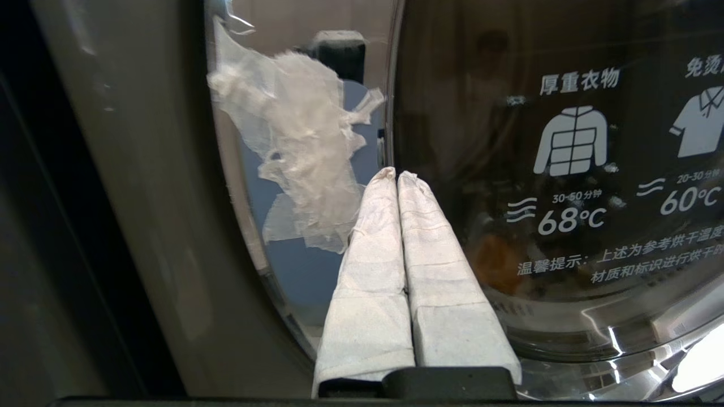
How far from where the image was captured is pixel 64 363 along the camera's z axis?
22.8cm

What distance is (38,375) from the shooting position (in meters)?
0.217

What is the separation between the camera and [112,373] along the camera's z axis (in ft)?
0.812
